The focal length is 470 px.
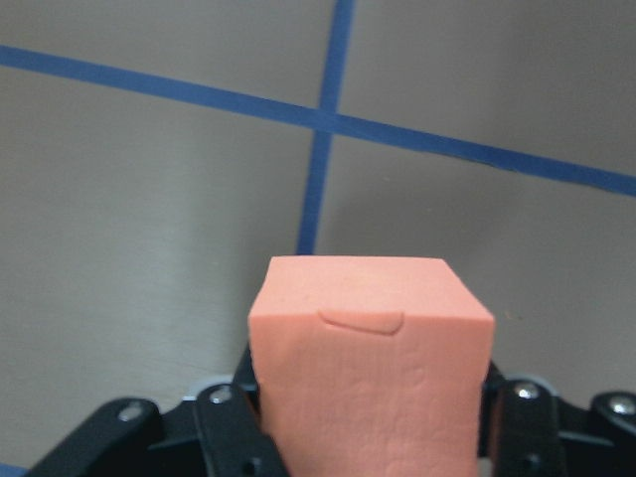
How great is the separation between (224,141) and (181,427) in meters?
0.16

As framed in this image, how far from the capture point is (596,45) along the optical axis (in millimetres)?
221

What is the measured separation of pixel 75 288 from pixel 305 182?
0.14 metres

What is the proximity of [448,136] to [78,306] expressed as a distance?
0.21 meters

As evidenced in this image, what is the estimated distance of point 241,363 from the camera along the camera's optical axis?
128 millimetres

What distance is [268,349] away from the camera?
0.12 m

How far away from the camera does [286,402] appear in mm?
125

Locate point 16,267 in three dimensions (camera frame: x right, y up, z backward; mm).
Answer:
(-166, -17, -248)

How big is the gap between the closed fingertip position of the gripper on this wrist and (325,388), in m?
0.04

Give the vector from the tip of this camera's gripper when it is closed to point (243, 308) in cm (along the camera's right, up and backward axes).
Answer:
(-5.5, 0.0, -8.9)

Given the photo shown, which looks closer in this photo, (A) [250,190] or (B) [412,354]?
(B) [412,354]

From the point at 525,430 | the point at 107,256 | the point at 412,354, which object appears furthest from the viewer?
the point at 107,256

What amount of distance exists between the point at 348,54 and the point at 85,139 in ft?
0.45

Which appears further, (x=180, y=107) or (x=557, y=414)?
(x=180, y=107)

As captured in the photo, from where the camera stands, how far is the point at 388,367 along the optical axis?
0.12 m

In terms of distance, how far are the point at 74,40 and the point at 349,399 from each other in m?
0.22

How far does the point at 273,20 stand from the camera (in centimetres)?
22.3

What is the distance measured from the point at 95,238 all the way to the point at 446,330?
197 mm

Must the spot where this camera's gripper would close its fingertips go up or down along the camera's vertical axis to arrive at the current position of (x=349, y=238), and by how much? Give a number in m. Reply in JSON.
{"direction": "up", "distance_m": 0.038}

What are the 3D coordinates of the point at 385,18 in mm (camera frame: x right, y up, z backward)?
(28, 104, -221)

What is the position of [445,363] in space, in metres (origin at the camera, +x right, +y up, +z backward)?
(0.031, -0.033, -0.122)

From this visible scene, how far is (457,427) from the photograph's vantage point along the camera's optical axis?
0.12 m

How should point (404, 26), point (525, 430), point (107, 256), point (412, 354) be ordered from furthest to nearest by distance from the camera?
point (107, 256), point (404, 26), point (412, 354), point (525, 430)

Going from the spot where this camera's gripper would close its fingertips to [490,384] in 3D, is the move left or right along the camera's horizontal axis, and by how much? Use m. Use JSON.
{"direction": "right", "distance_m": 0.029}

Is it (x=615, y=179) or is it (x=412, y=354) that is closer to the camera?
(x=412, y=354)

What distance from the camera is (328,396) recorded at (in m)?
0.12

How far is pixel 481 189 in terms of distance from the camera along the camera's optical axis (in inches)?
9.21
